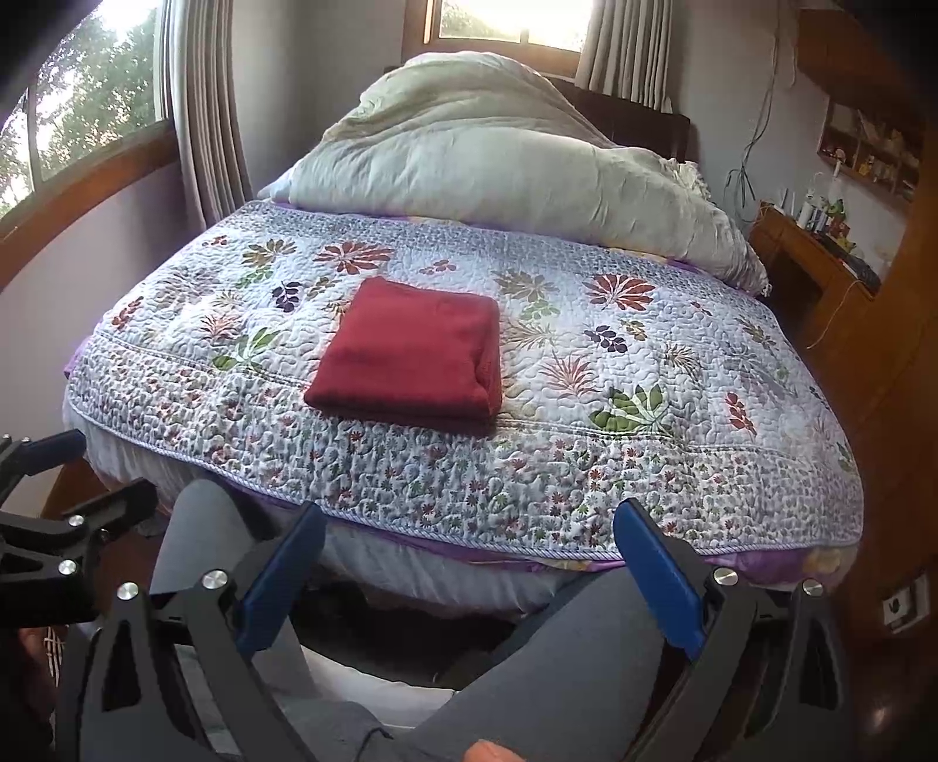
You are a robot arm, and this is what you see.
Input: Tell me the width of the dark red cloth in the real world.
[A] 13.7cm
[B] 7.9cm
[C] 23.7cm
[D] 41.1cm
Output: C
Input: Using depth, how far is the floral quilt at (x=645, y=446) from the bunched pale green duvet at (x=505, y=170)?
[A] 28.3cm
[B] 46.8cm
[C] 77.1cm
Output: C
